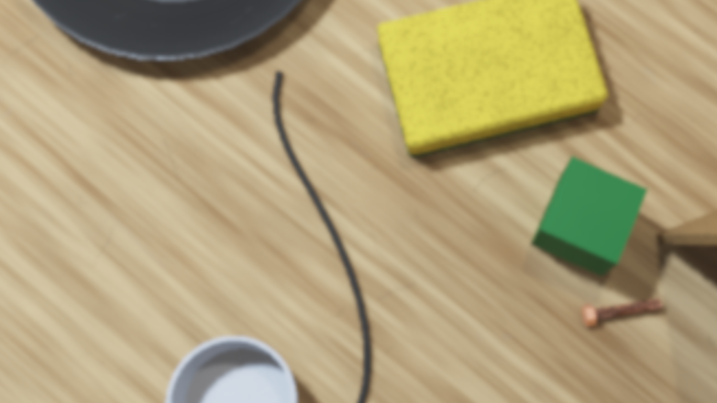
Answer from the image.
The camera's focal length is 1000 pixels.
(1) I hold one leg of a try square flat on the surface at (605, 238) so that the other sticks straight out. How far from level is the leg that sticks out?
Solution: 90 degrees
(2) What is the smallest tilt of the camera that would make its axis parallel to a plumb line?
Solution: 13 degrees
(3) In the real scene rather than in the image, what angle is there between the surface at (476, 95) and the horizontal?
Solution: 0 degrees
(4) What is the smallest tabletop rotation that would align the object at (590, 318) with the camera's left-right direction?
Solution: 8 degrees
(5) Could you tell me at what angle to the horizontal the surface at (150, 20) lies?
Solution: 24 degrees
